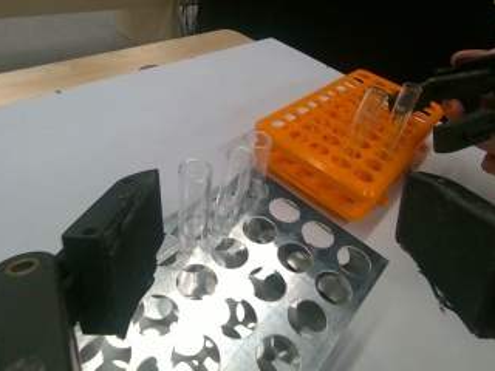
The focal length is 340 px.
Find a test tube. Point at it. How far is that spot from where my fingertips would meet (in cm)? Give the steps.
Where the fingertips would meet: at (276, 204), depth: about 11.2 cm
Test tube: at (410, 88), depth: about 26.3 cm
Forward = object depth - fingertip depth = 26.3 - 11.2 = 15.1 cm
Right of the fingertips: about 12.1 cm
Down from the fingertips: about -8.2 cm
Distance = sqrt(forward^2 + right^2 + down^2) = sqrt(15.1^2 + 12.1^2 + (-8.2)^2) = 21.0 cm
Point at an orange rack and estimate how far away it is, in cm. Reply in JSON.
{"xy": [307, 127], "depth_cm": 32.4}
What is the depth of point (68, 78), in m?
0.426
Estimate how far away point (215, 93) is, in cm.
43.0
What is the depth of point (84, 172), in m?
0.287
